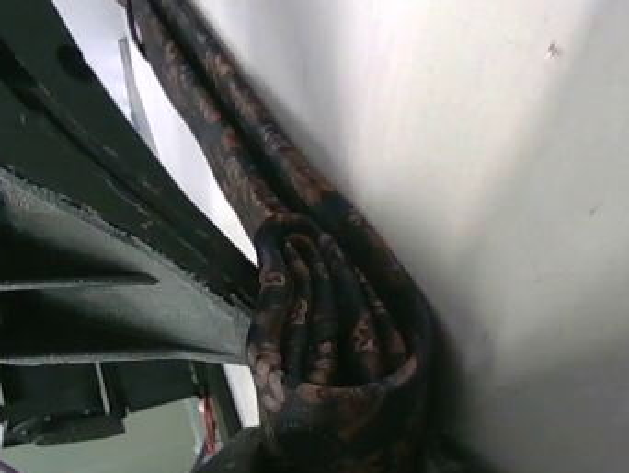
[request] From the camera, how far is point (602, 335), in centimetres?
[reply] 9.5
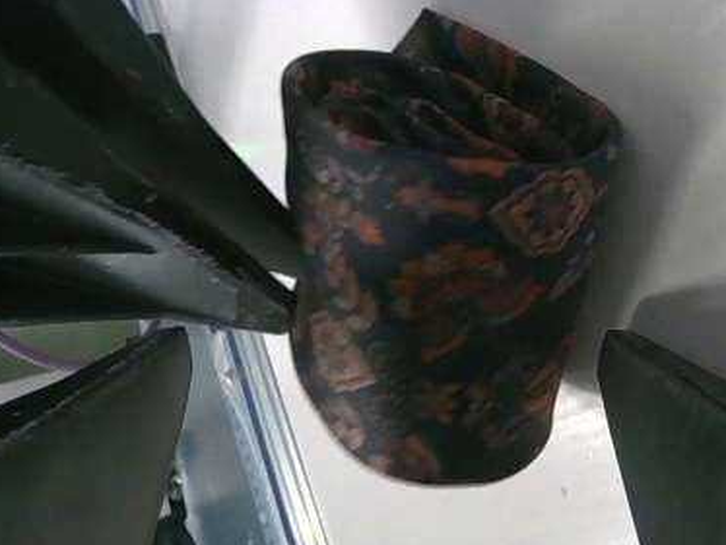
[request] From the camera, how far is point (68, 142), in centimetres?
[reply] 14.7
